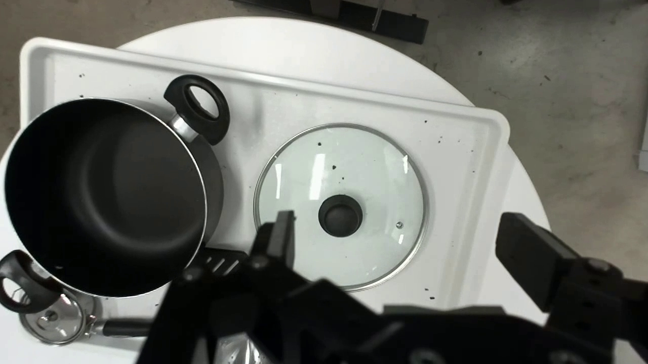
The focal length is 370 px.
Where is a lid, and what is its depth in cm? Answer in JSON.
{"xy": [339, 162], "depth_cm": 52.3}
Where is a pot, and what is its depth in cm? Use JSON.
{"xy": [112, 197], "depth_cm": 55.7}
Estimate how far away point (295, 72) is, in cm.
50.2
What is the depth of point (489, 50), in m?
1.167
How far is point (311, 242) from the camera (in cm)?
54.6
